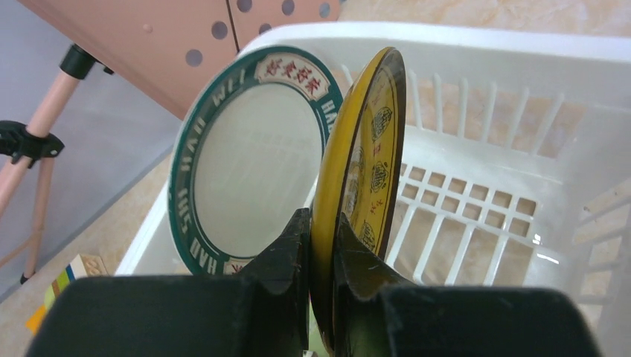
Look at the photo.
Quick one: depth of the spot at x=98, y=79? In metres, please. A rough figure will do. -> ~0.40 m
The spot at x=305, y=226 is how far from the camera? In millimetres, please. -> ~115 mm
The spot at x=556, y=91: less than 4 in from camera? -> no
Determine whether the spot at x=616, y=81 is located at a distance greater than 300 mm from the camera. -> no
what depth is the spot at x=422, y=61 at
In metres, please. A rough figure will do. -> ~0.24 m
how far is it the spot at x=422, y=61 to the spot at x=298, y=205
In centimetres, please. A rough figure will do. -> ~18 cm
